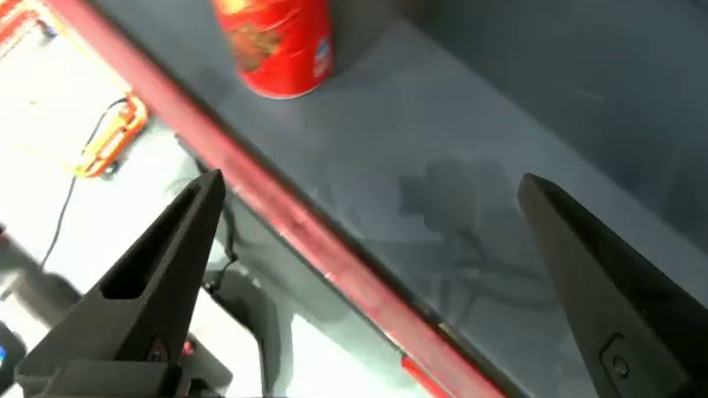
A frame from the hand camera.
pixel 612,160 distance from lens ... 10.1 inches
pixel 615,188 distance from lens ... 9.9 inches
pixel 308,12 distance from lens ... 8.0 inches
